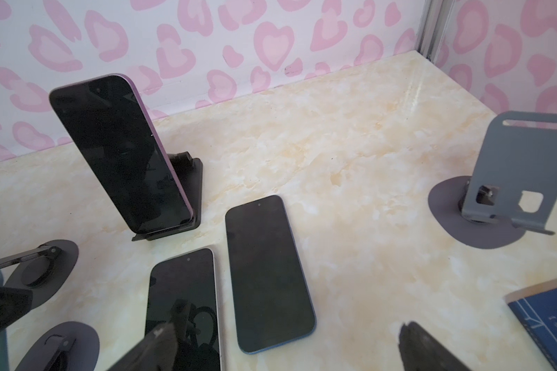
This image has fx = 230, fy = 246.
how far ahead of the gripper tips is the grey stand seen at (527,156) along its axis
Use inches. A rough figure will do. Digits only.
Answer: 4
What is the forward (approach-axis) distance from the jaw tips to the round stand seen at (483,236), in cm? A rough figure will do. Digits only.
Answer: 13
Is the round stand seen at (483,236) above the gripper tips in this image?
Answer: Yep.
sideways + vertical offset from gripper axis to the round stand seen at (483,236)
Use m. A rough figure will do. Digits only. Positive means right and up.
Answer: 0.20, -0.04
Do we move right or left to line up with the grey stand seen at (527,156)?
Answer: right
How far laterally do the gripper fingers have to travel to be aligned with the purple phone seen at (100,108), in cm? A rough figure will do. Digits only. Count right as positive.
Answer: -16
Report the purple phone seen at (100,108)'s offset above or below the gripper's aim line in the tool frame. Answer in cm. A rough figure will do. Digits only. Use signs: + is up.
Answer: 6
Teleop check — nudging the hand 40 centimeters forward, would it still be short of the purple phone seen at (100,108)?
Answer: Nope.
